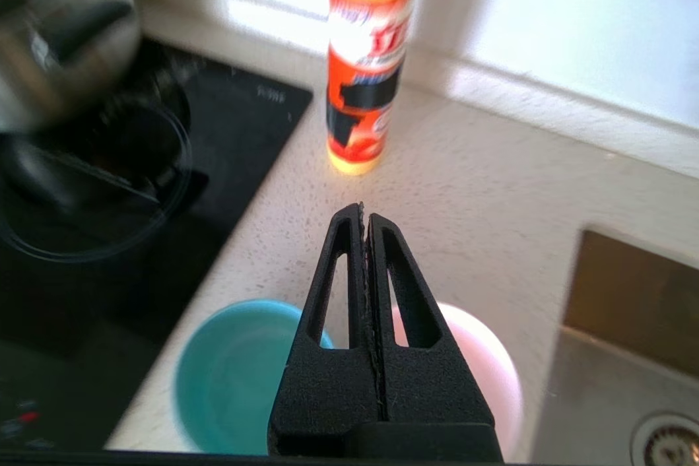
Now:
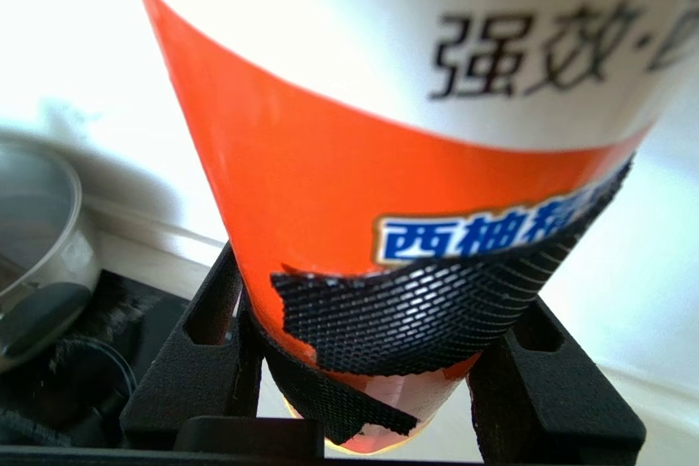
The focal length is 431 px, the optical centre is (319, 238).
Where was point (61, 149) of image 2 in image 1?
out of view
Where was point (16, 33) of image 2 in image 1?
out of view
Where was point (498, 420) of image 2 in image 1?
on the gripper
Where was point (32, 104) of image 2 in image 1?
out of view
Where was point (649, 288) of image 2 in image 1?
out of view
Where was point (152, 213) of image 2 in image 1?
out of view
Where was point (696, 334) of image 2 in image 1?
out of view
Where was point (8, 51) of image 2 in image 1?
out of view
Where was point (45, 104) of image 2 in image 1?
out of view
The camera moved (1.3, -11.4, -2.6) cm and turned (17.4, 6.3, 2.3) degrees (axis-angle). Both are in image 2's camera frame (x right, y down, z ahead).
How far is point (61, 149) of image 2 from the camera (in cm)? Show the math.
Match in image 1: out of view, so can't triangulate
Depth ≈ 50.5 cm
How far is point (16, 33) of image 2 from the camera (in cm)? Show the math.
Match in image 1: out of view, so can't triangulate
Depth ≈ 40.2 cm
